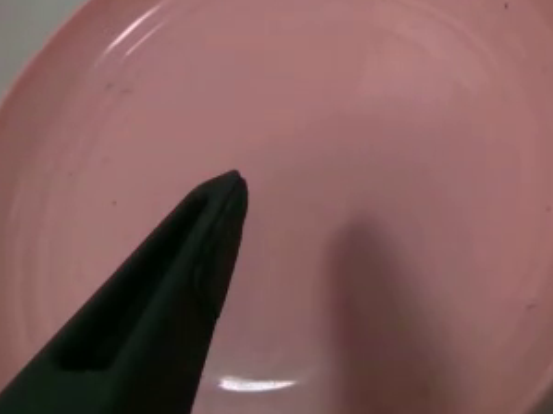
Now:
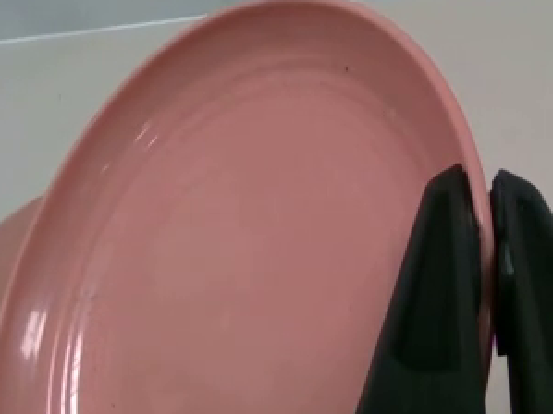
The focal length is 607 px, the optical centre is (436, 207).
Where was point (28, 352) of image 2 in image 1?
moved
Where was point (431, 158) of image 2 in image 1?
moved
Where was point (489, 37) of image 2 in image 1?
out of view
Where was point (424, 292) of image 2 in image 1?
on the gripper
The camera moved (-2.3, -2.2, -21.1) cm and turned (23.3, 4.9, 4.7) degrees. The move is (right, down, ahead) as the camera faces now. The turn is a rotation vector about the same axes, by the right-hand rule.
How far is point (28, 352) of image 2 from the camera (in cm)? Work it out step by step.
Same point in image 1: it moved, so can't triangulate
Depth by eye ≈ 18.6 cm
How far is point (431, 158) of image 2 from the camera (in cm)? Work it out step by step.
Same point in image 1: it moved, so can't triangulate
Depth by eye ≈ 14.2 cm
